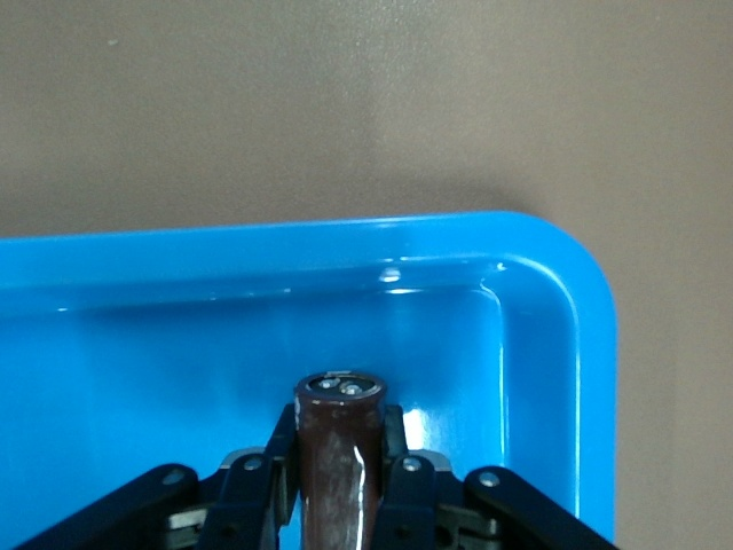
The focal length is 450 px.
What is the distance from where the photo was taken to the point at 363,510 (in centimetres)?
13.4

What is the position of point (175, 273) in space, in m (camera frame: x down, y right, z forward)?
(-0.002, -0.052, 0.119)

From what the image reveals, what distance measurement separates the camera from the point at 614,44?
150 mm

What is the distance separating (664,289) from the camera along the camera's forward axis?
0.529ft

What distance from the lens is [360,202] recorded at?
0.497 feet

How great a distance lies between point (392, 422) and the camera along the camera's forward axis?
145 mm

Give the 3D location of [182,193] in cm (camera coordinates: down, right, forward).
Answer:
(-2.9, -6.3, 14.8)

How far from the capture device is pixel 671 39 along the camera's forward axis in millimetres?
151

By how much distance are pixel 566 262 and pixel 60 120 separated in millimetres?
165

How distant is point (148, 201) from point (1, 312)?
0.194 ft

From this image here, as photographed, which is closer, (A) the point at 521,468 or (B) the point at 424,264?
(B) the point at 424,264

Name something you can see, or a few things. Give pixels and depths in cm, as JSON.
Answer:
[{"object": "brown electrolytic capacitor", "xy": [338, 460], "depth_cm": 13.2}]

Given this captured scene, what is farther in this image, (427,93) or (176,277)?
(427,93)

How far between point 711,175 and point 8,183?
0.24 meters

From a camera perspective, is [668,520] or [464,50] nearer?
[464,50]

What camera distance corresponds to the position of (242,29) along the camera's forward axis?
0.470 feet

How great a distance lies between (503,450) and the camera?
0.16 m

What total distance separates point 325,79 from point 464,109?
48mm
